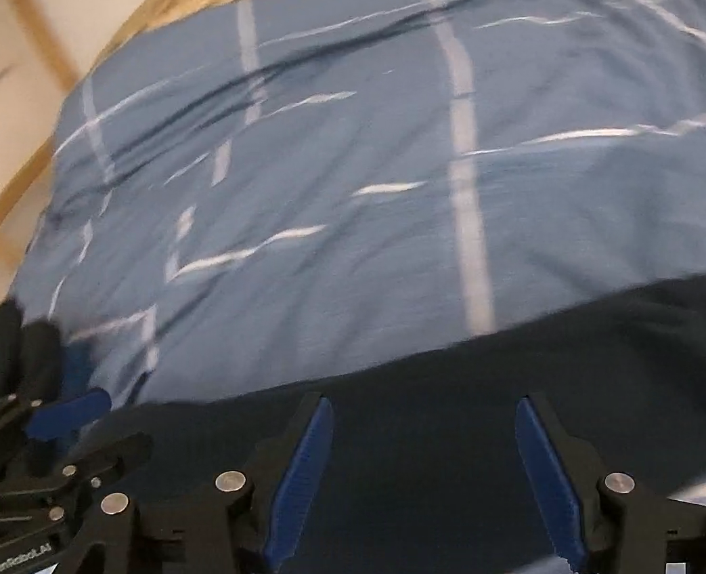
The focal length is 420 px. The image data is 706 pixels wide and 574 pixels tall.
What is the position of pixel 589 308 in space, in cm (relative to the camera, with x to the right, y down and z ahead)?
(13.5, 1.3, 21.2)

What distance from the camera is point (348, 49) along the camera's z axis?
2.036ft

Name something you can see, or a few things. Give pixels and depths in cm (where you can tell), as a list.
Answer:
- duvet (486, 127): 34.2 cm
- pants (554, 398)

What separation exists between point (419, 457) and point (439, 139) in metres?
0.27

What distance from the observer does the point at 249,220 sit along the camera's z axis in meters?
0.39

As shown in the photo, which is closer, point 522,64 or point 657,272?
point 657,272

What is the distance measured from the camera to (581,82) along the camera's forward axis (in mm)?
335

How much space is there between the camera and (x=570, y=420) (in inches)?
6.92

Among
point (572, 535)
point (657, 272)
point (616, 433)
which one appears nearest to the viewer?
point (572, 535)

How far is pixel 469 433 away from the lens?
0.20 m

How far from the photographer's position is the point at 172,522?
0.07 metres

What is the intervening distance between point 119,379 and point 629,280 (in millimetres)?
451

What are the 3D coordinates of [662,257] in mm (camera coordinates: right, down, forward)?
(196, -19, 213)

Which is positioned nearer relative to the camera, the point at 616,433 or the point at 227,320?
the point at 616,433

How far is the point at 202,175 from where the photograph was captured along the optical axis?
0.51 m

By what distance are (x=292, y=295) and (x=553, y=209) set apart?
0.21m

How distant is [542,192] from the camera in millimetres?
293

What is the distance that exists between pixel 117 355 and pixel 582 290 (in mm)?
433
